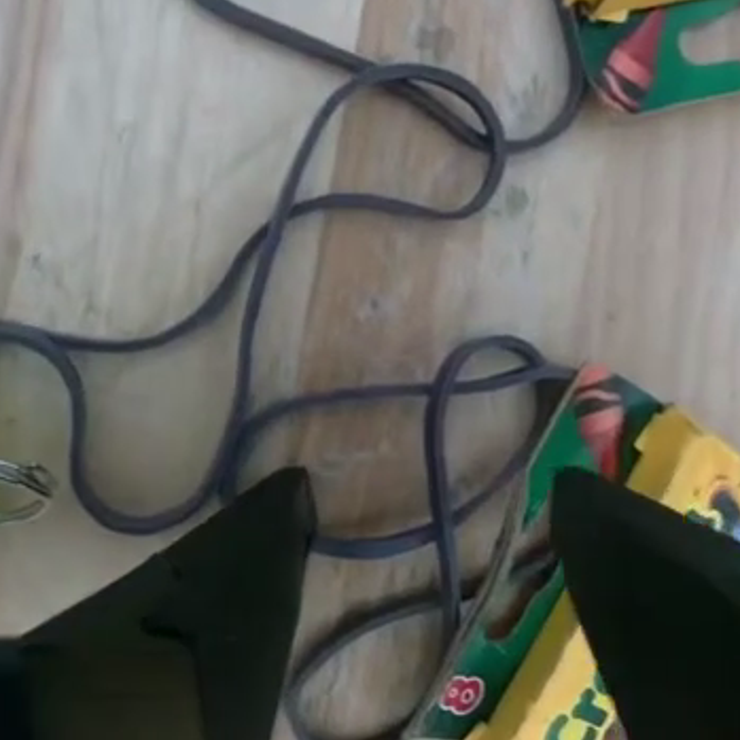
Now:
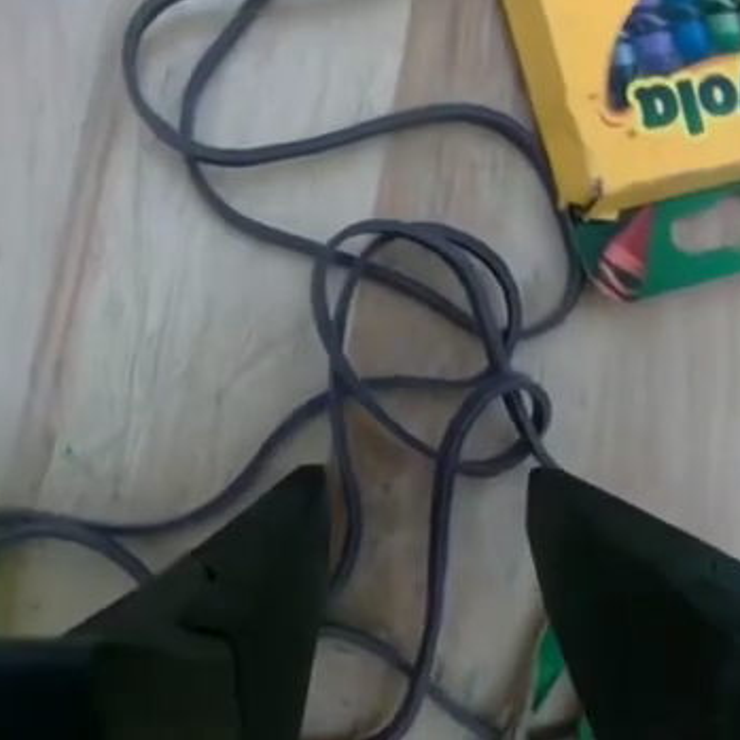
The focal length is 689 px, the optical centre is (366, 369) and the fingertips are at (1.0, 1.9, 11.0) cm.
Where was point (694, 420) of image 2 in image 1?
[685, 248]
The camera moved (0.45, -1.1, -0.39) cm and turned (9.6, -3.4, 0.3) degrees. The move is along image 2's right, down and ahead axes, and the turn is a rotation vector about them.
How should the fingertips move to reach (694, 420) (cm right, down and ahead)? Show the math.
In image 1: (685, 248)
Lens distortion: small
With the camera's turn undone = (685, 248) rotated by (-9.6, 3.4, -0.3) degrees = (730, 361)
Parallax in y = 361 − 420 = -59 px
Pixels from centre = 361 − 369 = -8 px
Depth = (focal length × move down − pixels from centre × move ahead) ÷ parallax = (689 × (-1.1) − (-8) × (-0.39)) ÷ (-59) = (-757.9 − 3.12) ÷ (-59) = -761.02 ÷ (-59) = 12.9 cm
Right of the camera = (x − centre x) × depth ÷ focal length = (694 − 366) × 12.9 ÷ 689 = 6.1 cm
Down from the camera = (y − centre y) × depth ÷ focal length = (420 − 369) × 12.9 ÷ 689 = 1.0 cm
Offset = (right, down, depth) − fingertips = (6.1, 1.0, 12.9) − (1.0, 1.9, 11.0) = (5.1, -0.9, 1.9) cm
Would the fingertips close on that exact spot? no
